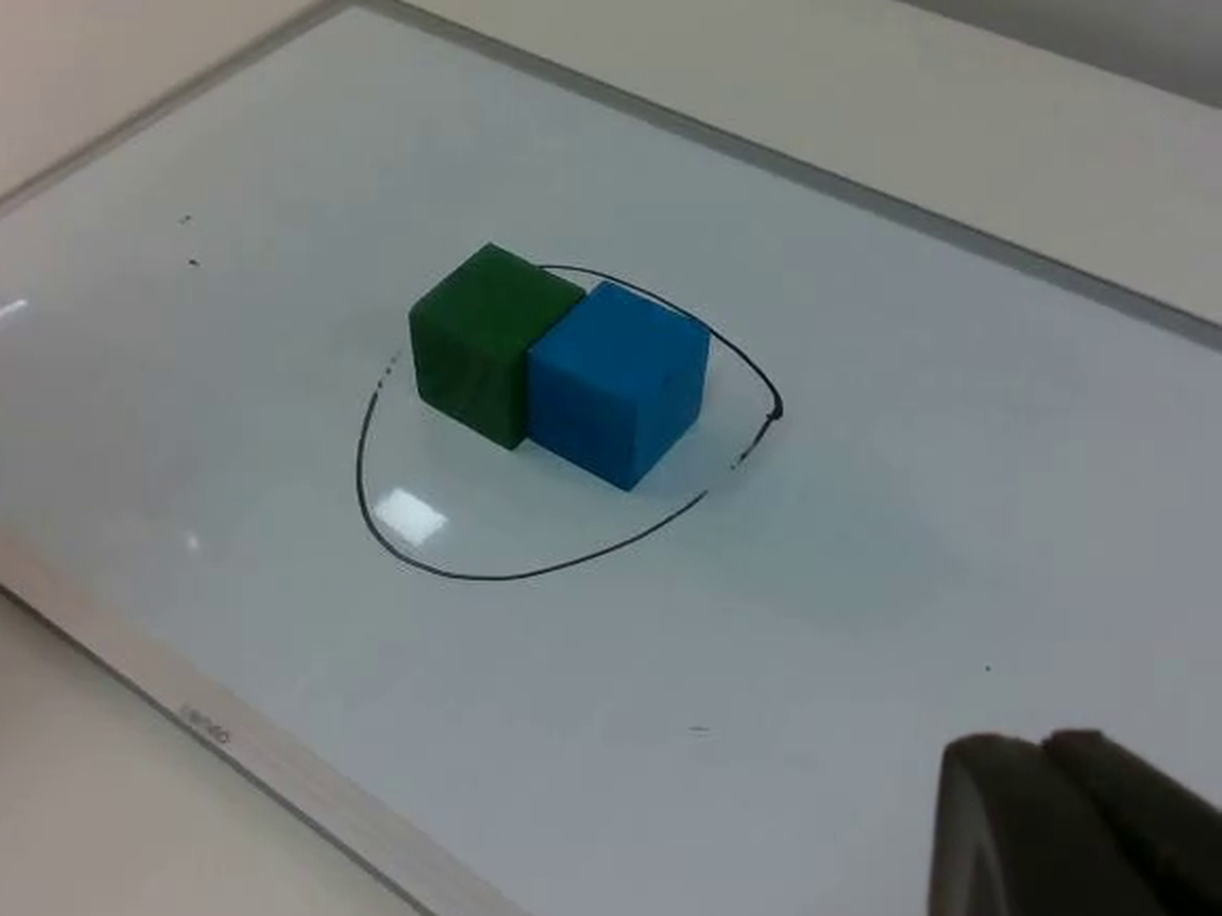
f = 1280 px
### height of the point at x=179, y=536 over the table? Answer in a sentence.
It's 0.0 inches up.

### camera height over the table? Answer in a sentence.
It's 14.8 inches up.

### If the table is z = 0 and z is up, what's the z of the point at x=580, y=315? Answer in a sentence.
It's 2.2 inches up.

